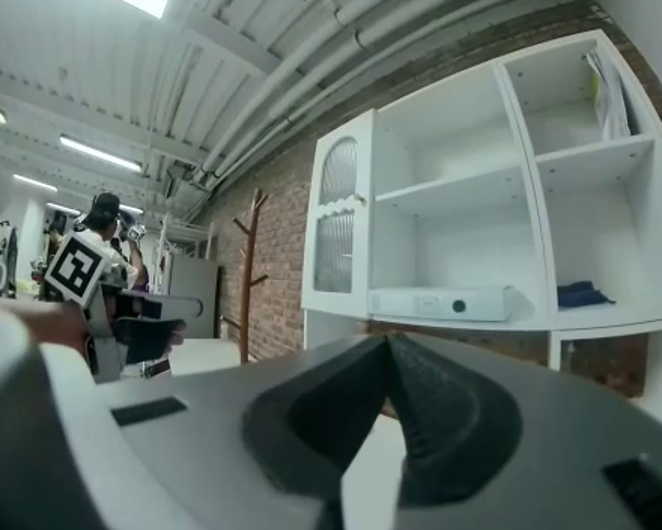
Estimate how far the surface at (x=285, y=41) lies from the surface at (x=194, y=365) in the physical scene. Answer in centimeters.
230.3 centimeters
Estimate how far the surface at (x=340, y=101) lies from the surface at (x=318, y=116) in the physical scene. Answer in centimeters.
25.0 centimeters
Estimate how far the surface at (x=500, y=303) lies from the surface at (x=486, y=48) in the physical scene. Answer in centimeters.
112.3 centimeters
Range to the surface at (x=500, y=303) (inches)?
13.0 inches
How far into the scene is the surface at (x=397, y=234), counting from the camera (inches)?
26.2 inches
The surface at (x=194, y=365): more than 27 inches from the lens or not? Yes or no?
yes
